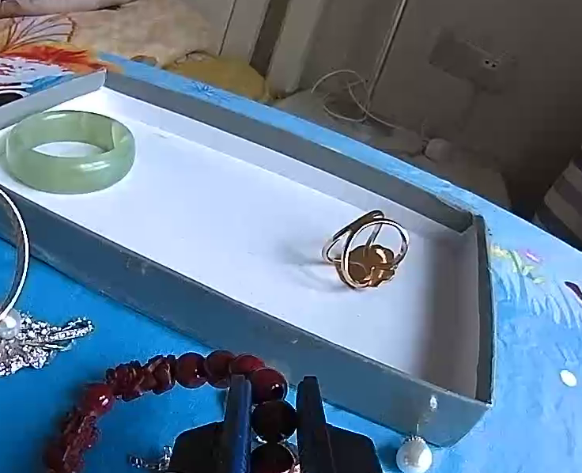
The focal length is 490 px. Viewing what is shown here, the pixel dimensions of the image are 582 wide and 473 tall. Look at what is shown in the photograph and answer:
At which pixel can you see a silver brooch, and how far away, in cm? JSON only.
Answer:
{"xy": [28, 340], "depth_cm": 15.8}

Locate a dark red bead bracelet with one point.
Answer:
(138,391)

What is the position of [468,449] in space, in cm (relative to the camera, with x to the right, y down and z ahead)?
(7.7, 9.0, 18.5)

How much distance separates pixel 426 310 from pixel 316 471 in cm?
19.1

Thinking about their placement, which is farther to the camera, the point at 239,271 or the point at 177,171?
the point at 177,171

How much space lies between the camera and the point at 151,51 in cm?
89.4

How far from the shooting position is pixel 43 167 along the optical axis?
232 mm

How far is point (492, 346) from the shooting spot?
0.194 meters

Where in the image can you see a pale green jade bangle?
[70,150]

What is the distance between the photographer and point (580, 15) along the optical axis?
2.791 feet

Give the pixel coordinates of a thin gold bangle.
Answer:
(4, 297)

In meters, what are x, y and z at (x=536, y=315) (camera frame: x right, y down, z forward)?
(0.163, 0.050, 0.292)

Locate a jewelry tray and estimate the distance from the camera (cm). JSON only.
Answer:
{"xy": [233, 320], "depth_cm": 17.8}

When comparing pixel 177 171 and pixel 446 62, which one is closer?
pixel 177 171

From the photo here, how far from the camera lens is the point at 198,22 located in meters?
1.041

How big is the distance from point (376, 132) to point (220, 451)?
0.916 meters

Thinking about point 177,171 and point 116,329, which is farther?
point 177,171

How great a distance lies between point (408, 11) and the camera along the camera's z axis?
979mm

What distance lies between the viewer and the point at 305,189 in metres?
0.322

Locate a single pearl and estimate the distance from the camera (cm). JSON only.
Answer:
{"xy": [415, 455], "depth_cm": 16.4}

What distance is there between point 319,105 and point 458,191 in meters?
0.637

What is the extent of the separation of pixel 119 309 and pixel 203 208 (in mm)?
93

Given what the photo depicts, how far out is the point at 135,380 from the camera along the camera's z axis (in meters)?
0.144
